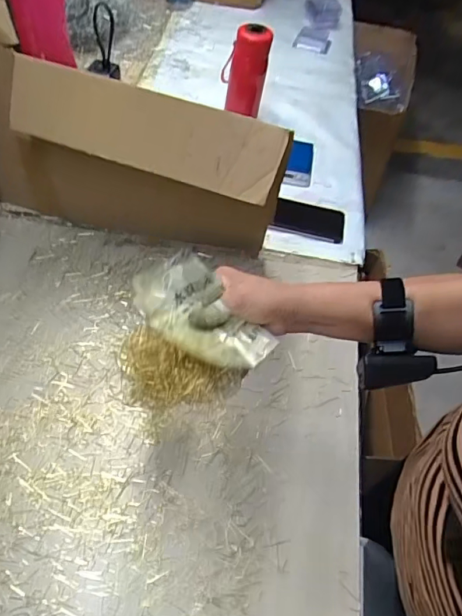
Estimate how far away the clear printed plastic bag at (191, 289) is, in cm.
44.7
